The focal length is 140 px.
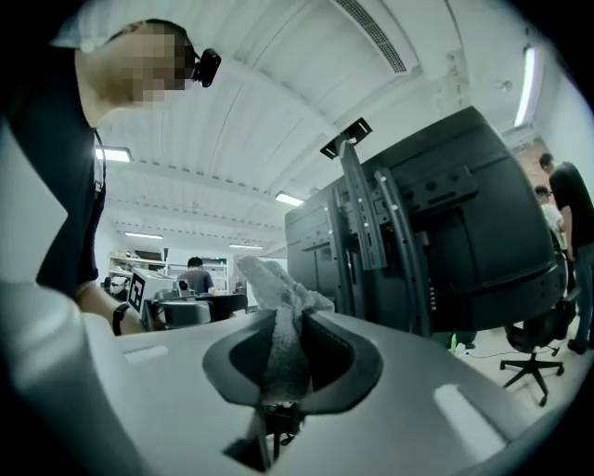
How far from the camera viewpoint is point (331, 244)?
470mm

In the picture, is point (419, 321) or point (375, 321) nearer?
point (419, 321)

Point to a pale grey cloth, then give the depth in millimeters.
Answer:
(278,302), 104 millimeters

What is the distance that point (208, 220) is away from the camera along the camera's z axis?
10.833 feet

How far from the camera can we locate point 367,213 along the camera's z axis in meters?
0.427

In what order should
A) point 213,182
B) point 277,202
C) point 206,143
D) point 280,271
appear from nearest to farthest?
point 280,271 → point 206,143 → point 213,182 → point 277,202

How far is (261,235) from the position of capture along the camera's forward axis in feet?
15.690

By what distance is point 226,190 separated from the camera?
2220mm

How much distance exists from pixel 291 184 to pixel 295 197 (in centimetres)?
46.3

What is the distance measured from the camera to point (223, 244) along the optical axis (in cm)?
479.9

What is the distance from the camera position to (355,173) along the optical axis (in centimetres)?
47.4

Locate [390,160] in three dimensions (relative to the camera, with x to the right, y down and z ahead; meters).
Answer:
(0.371, -0.312, 0.461)

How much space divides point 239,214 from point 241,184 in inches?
47.68

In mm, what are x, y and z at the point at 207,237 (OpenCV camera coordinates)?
(-3220, -27, 4510)

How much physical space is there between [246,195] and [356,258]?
2.436 m

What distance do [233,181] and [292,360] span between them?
106.13 inches

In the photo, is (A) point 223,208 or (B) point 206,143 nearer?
(B) point 206,143

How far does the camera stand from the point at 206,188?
80.11 inches
